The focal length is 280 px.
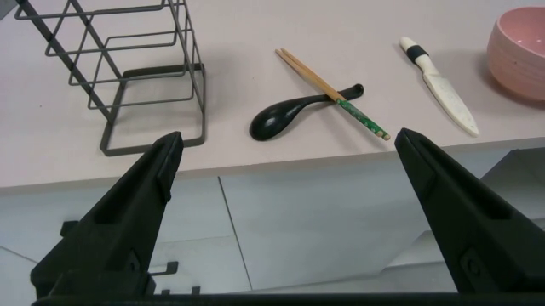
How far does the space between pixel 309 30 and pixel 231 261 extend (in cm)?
48.1

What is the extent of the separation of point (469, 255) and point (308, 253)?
541 mm

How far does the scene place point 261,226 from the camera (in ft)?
1.50

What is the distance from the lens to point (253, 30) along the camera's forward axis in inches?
19.01

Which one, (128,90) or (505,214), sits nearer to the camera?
(505,214)

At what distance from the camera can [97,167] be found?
0.970 ft

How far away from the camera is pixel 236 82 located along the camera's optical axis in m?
0.38

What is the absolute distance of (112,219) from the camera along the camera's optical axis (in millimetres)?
84

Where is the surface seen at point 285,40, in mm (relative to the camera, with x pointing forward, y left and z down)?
(454, -25, -189)

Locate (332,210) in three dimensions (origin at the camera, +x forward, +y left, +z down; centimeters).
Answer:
(43.0, -9.6, 8.4)

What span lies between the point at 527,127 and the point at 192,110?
1.284 ft

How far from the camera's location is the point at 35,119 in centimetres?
34.7

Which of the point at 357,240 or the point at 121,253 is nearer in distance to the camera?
the point at 121,253

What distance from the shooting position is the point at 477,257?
0.08m

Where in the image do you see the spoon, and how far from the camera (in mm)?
(274,120), 306 mm

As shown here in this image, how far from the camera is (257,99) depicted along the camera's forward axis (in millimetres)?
357

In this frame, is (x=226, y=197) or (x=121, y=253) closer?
(x=121, y=253)

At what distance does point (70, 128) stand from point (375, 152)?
1.167ft
